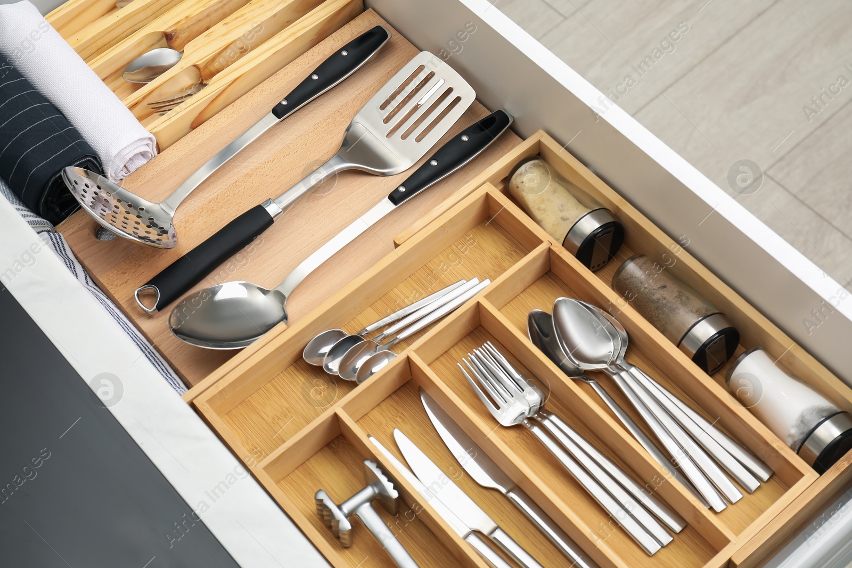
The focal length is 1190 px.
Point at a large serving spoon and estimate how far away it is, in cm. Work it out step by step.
Pixel: (268, 307)
Edges: (189, 343), (511, 118)
Span in pixels = sqrt((511 - 189)^2 + (343 - 118)^2) = 393 px
Actual span ≈ 29.0 cm
Distance = focal length * actual span / span in pixels = 1190 * 29.0 / 393 = 87.8 cm
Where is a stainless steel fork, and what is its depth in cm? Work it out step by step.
Pixel: (564, 452)
Edges: (464, 360), (661, 544)
Span in pixels = sqrt((661 - 464)^2 + (544 - 360)^2) = 270 px
Actual span ≈ 19.0 cm
Distance = focal length * actual span / span in pixels = 1190 * 19.0 / 270 = 83.7 cm
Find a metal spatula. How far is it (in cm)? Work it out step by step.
Pixel: (360, 148)
Edges: (140, 306), (459, 76)
Span in pixels = sqrt((459 - 140)^2 + (306 - 76)^2) = 393 px
Actual span ≈ 31.5 cm
Distance = focal length * actual span / span in pixels = 1190 * 31.5 / 393 = 95.4 cm
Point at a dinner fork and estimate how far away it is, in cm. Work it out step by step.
Pixel: (563, 428)
Edges: (475, 350), (681, 529)
Span in pixels = sqrt((681 - 475)^2 + (529 - 350)^2) = 273 px
Actual span ≈ 19.5 cm
Distance = focal length * actual span / span in pixels = 1190 * 19.5 / 273 = 85.0 cm
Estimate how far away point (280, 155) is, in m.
0.968
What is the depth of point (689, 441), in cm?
83.5
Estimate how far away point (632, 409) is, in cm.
86.1
